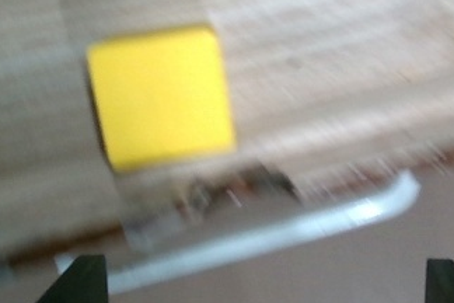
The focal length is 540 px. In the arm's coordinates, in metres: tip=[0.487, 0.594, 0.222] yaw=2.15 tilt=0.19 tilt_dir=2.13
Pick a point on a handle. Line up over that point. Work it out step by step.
Handle: at (276, 227)
Going straight down, the gripper lands at: (252, 206)
Error right in the picture ≈ 0.013 m
Error up in the picture ≈ -0.022 m
Picture right, in the arm's axes = (cos(yaw), sin(yaw)) = (cos(2.15), sin(2.15)) = (-0.547, 0.837)
Picture up, in the arm's axes = (-sin(yaw), cos(yaw)) = (-0.837, -0.547)
Move = error right * picture right + error up * picture up = 0.013 * (-0.547, 0.837) + (-0.022) * (-0.837, -0.547) = (0.011, 0.023) m
Goal = tip + move = (0.487, 0.594) + (0.011, 0.023) = (0.498, 0.617) m
Distance to move = sqrt(0.011^2 + 0.023^2) = 0.025 m
Already lined up (within 0.02 m)? 0.025 >= 0.02, so no
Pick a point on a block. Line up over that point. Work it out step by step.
Block: at (161, 96)
Going straight down, the gripper lands at: (252, 206)
Error right in the picture ≈ -0.035 m
Error up in the picture ≈ 0.043 m
Picture right, in the arm's axes = (cos(yaw), sin(yaw)) = (cos(2.15), sin(2.15)) = (-0.547, 0.837)
Picture up, in the arm's axes = (-sin(yaw), cos(yaw)) = (-0.837, -0.547)
Move = error right * picture right + error up * picture up = -0.035 * (-0.547, 0.837) + 0.043 * (-0.837, -0.547) = (-0.017, -0.053) m
Goal = tip + move = (0.487, 0.594) + (-0.017, -0.053) = (0.470, 0.541) m
Distance to move = sqrt((-0.017)^2 + (-0.053)^2) = 0.056 m
Already lined up (within 0.02 m)? 0.056 >= 0.02, so no
